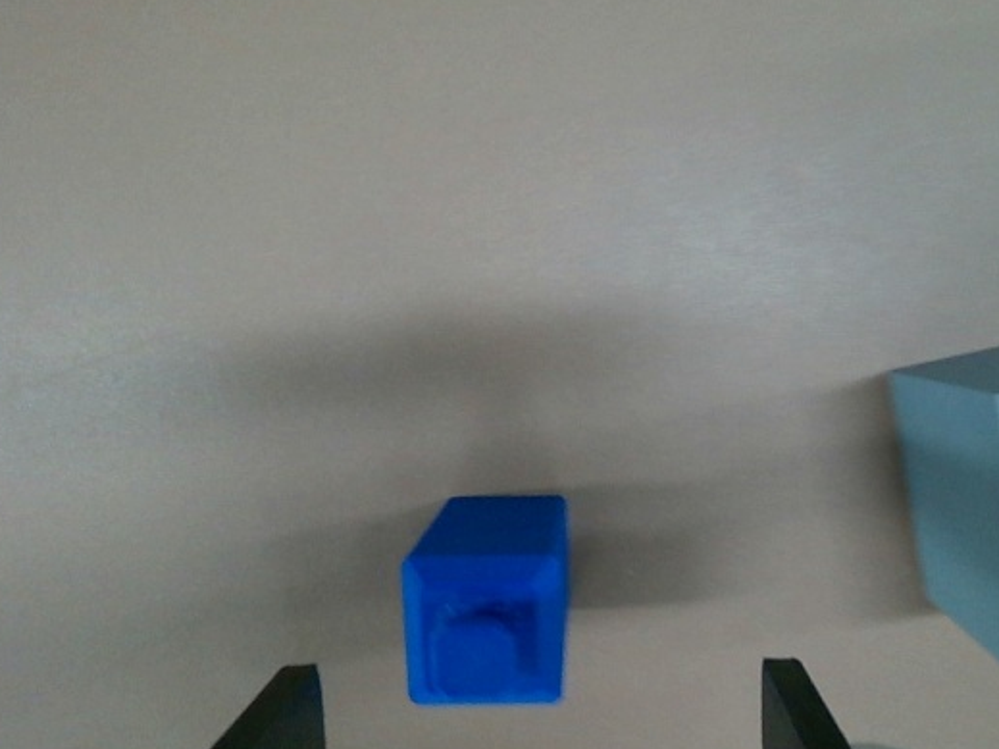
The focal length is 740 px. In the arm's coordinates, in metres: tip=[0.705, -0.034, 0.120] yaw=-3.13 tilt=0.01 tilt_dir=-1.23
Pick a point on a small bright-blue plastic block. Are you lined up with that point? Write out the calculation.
Small bright-blue plastic block: at (486, 572)
Where the gripper would land: (562, 569)
Offset right in the image: about -0.020 m
Offset up in the image: about 0.001 m
Image right, in the arm's axes = (cos(yaw), sin(yaw)) = (cos(-3.13), sin(-3.13)) = (-1.000, -0.012)
Image up, in the arm's axes = (-sin(yaw), cos(yaw)) = (0.012, -1.000)
Move = offset right * image right + offset up * image up = -0.020 * (-1.000, -0.012) + 0.001 * (0.012, -1.000) = (0.020, -0.001) m
Target = tip + move = (0.705, -0.034) + (0.020, -0.001) = (0.725, -0.035) m
Length of the move = sqrt(0.020^2 + (-0.001)^2) = 0.02002 m
Lined up (within 0.02 m)? 0.02002 >= 0.02, so no
